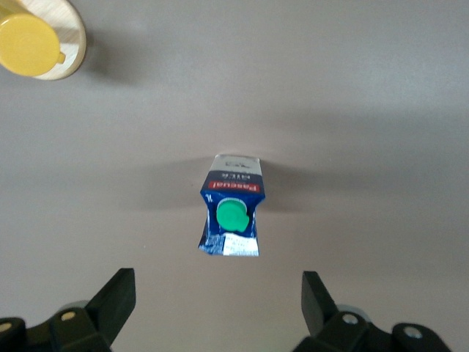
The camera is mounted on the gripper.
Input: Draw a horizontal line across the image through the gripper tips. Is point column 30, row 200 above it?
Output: yes
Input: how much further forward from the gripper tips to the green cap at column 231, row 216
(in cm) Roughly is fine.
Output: 14
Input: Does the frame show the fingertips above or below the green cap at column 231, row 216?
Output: below
